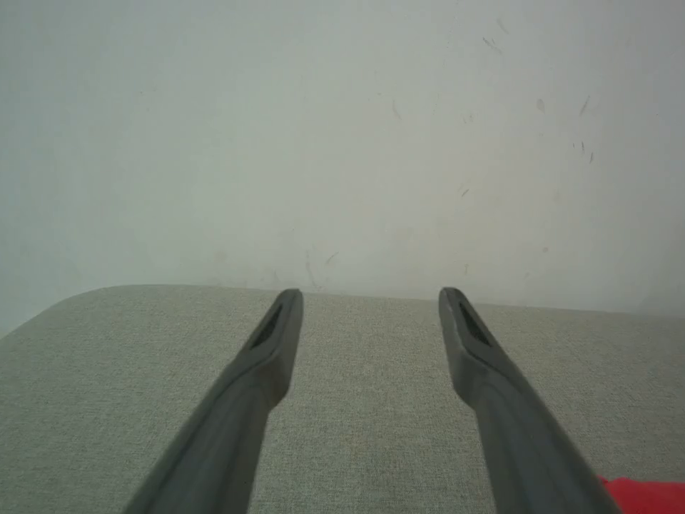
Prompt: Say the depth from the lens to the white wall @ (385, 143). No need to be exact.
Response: Around 0.50 m.

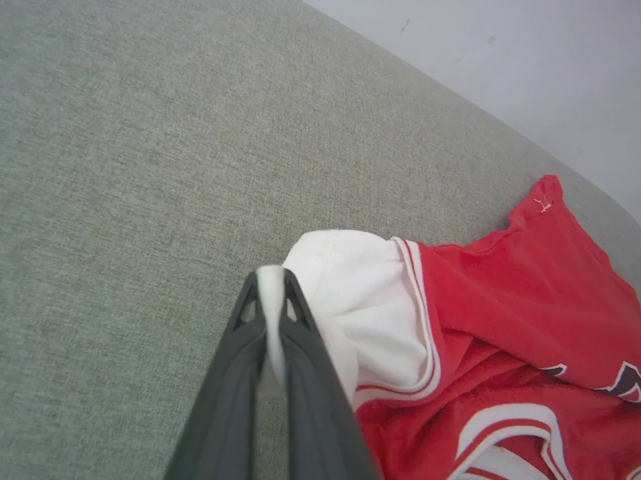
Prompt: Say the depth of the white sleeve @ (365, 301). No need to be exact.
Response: Around 0.15 m.

